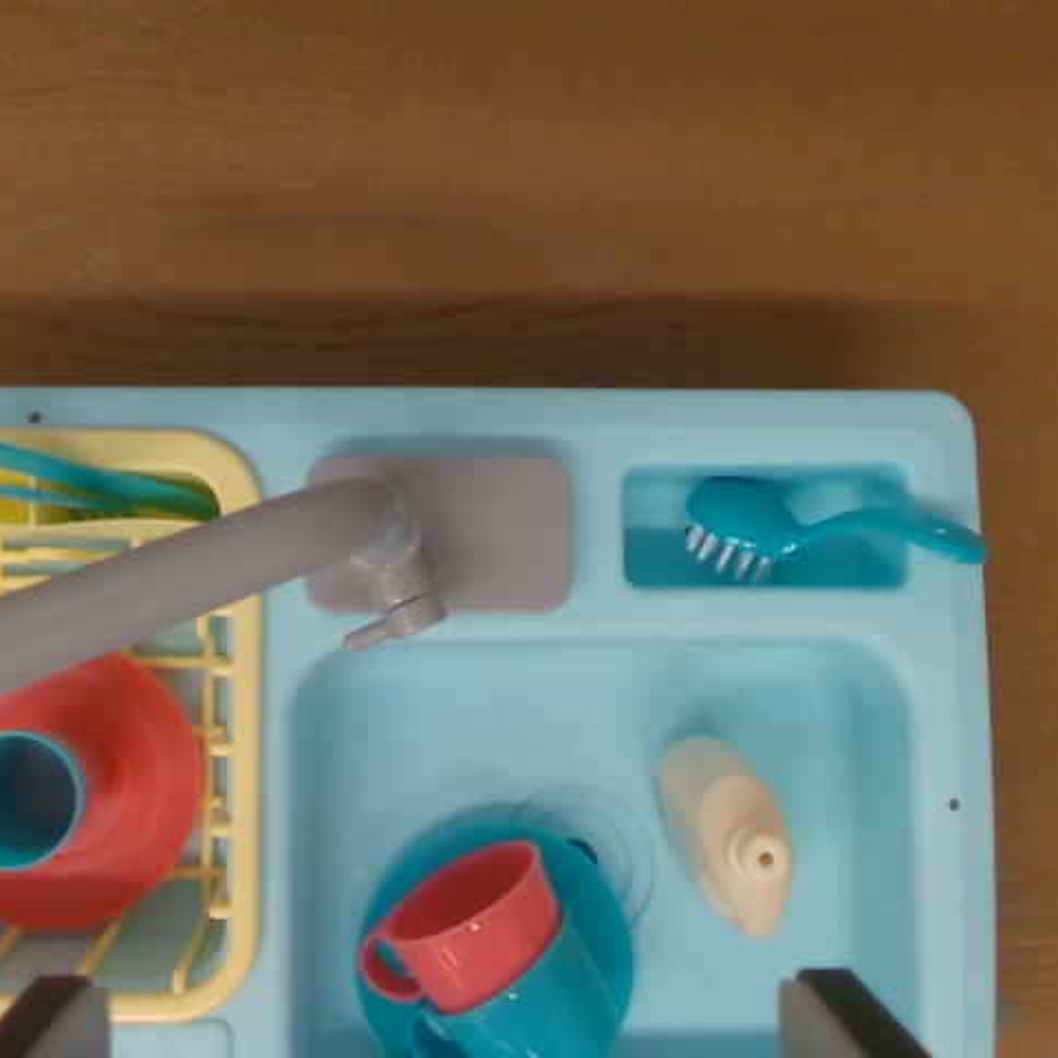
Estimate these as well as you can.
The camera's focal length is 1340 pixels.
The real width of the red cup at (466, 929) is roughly 5.6 cm.
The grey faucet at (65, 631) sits 24.5 cm from the camera.
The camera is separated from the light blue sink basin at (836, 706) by 49.3 cm.
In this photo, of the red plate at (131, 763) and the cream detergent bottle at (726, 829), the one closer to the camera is the cream detergent bottle.
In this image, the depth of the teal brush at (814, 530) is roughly 44.0 cm.
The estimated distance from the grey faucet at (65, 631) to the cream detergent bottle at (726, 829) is 22.9 cm.
